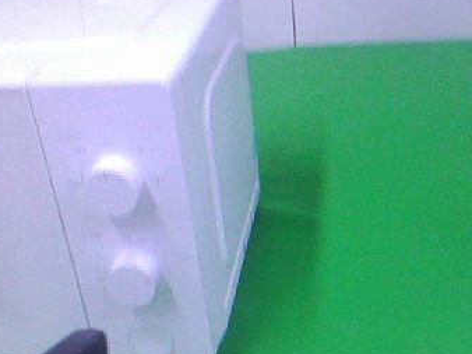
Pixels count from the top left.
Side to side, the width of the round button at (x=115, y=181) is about 35 millimetres.
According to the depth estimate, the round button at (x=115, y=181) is 458 millimetres from the camera.
